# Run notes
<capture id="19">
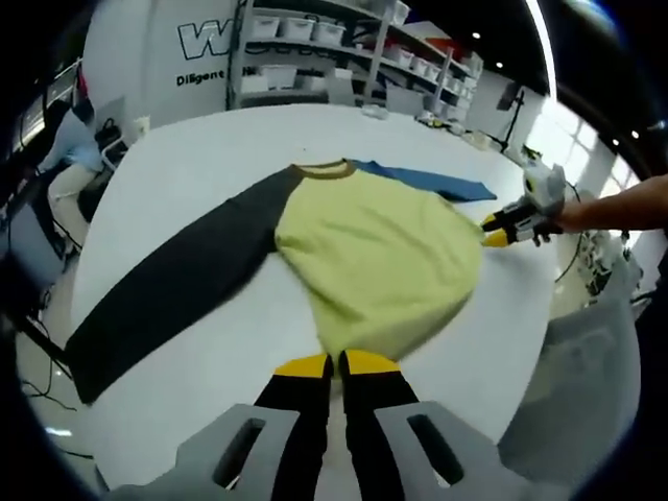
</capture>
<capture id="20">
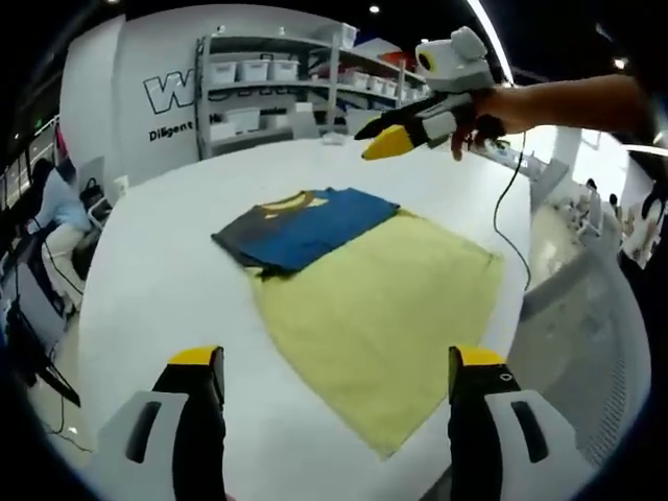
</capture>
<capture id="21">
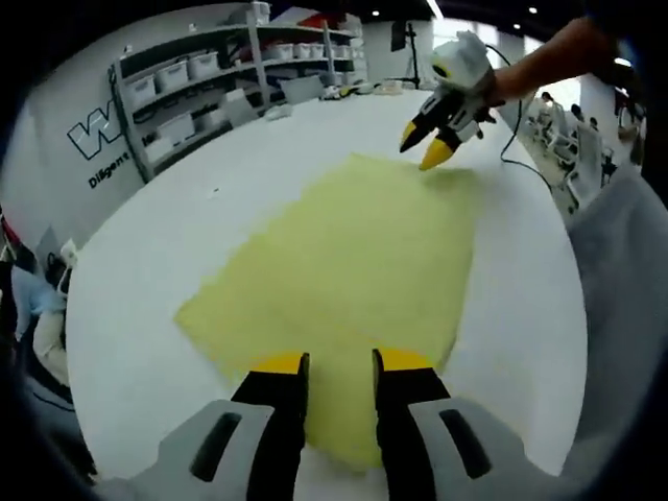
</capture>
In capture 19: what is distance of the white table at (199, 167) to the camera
Around 13.9 inches.
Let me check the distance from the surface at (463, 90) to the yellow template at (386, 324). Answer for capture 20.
Just about 10.6 inches.
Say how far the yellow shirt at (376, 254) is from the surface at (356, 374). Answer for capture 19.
They're about 7.4 inches apart.
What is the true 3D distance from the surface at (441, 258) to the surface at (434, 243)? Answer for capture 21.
It's about 0.8 inches.
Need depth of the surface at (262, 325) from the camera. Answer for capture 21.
Approximately 6.5 inches.
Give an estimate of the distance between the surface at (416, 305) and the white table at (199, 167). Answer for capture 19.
Around 17.2 inches.
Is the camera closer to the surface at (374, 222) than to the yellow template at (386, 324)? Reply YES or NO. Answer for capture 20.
NO
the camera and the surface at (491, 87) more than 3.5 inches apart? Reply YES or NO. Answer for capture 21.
YES
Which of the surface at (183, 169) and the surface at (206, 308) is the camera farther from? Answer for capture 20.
the surface at (183, 169)
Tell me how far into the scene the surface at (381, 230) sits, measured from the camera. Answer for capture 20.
I'd estimate 15.1 inches.
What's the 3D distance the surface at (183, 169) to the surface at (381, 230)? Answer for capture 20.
approx 34.0 inches
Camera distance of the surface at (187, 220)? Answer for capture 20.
Its depth is about 15.2 inches.
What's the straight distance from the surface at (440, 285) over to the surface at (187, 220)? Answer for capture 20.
Straight line: 19.0 inches.
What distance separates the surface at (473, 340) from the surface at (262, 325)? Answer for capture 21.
Straight line: 6.6 inches.
